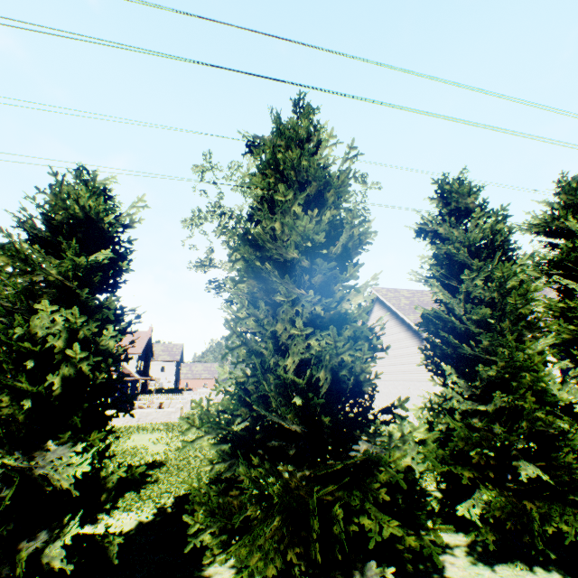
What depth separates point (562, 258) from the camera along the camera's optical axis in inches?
411

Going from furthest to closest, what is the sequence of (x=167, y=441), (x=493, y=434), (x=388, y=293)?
(x=388, y=293)
(x=167, y=441)
(x=493, y=434)

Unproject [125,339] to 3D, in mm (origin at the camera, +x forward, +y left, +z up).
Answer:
(49250, 27780, -8542)

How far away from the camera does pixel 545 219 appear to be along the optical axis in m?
11.2

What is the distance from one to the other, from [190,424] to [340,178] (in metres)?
6.44

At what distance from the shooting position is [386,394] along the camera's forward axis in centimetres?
2327

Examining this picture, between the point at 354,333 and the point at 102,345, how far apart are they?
5.01m

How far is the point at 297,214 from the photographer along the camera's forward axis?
682 centimetres

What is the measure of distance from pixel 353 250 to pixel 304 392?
3503mm

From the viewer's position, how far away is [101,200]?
652 centimetres

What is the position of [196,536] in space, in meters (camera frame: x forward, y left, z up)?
(5.09, 1.63, -4.36)

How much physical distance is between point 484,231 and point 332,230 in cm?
482

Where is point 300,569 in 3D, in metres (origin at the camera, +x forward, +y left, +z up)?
(5.79, -0.23, -5.61)

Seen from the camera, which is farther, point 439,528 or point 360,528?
point 360,528

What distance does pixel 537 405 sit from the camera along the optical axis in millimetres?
6367

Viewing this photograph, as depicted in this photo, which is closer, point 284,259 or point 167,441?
point 284,259

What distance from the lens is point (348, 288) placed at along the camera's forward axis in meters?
6.07

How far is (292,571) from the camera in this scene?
17.4 ft

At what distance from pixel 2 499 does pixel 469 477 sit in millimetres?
9890

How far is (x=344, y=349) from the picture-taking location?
210 inches

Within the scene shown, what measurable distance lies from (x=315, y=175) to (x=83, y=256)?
5.32 metres

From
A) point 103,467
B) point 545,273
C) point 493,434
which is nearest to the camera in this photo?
point 103,467

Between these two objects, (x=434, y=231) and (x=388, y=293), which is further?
(x=388, y=293)
